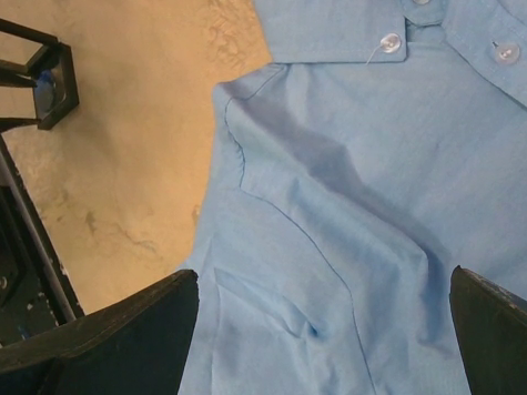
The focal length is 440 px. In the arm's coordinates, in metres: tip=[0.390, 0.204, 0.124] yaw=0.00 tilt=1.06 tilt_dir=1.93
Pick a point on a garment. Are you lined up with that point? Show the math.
Garment: at (454, 111)
Where the gripper would land if lowered vertically: (415, 272)
Offset right in the image ≈ 0.020 m
Offset up in the image ≈ 0.083 m
Image right, in the arm's axes = (cos(yaw), sin(yaw)) = (cos(0.00), sin(0.00)) = (1.000, 0.000)
Image up, in the arm's axes = (-sin(yaw), cos(yaw)) = (0.000, 1.000)
Move = offset right · image right + offset up · image up = 0.020 · (1.000, 0.000) + 0.083 · (0.000, 1.000) = (0.020, 0.083) m
Goal = tip + move = (0.390, 0.204) + (0.020, 0.083) = (0.410, 0.287) m
Length of the move = √(0.020² + 0.083²) = 0.085 m
Lined up (within 0.02 m)? 0.085 ≥ 0.02, so no
